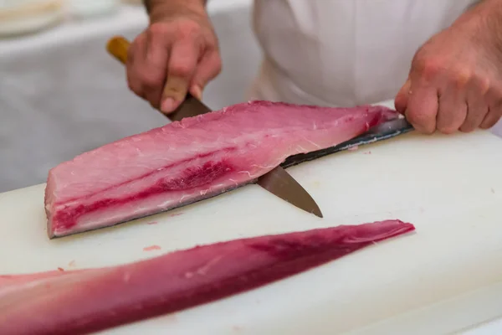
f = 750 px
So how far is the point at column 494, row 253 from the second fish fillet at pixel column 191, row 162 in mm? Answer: About 305 mm.
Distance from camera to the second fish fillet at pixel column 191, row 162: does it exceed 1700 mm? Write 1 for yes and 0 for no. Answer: 0
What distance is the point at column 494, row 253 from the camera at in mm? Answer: About 707 mm.
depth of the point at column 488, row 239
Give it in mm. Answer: About 711 mm.
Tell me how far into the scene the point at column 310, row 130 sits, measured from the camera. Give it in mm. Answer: About 800 mm.
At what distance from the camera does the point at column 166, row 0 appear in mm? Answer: About 998 mm.
